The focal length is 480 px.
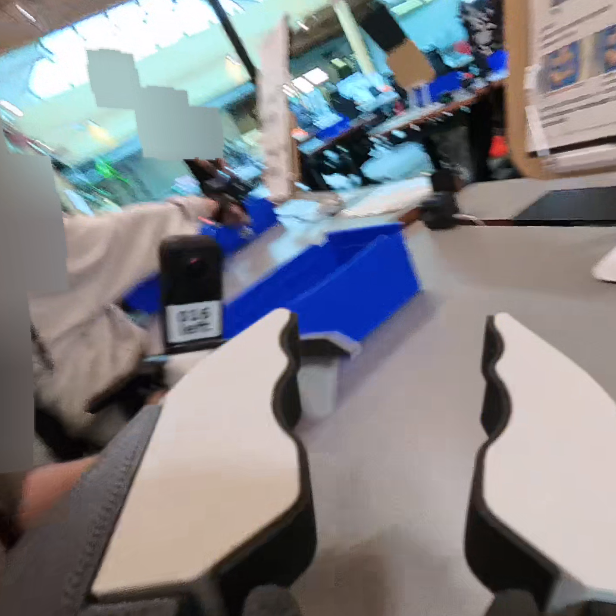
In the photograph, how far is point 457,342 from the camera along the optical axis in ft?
1.675

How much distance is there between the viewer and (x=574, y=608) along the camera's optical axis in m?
0.055

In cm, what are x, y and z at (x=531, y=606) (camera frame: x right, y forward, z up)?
(2.8, 5.3, -3.7)

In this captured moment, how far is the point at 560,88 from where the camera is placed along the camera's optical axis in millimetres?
405

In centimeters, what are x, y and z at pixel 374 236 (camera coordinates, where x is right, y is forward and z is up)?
(10.9, 72.6, 10.5)

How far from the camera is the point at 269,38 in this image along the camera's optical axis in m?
1.474

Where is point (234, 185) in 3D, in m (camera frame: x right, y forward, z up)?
(-0.226, 1.773, 0.416)

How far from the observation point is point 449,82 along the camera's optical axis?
280.3cm

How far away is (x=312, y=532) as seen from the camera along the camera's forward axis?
76mm

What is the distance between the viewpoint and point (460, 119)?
263.1 centimetres

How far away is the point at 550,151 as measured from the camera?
1.391ft

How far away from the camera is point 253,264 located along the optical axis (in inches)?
55.20
